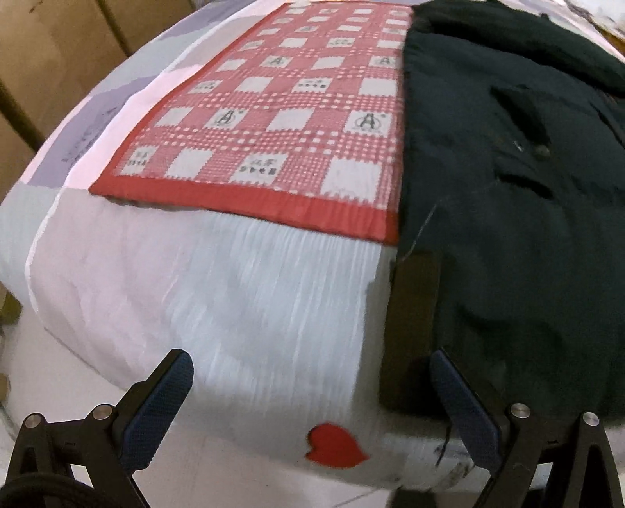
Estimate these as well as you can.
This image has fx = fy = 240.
red-and-white checked blanket pixel: (289, 117)
white sheet pixel: (219, 281)
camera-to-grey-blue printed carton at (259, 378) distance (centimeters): not visible
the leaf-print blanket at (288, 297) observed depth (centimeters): leaf-print blanket not found
camera range to the surface at (416, 270) (centimeters): 12.5
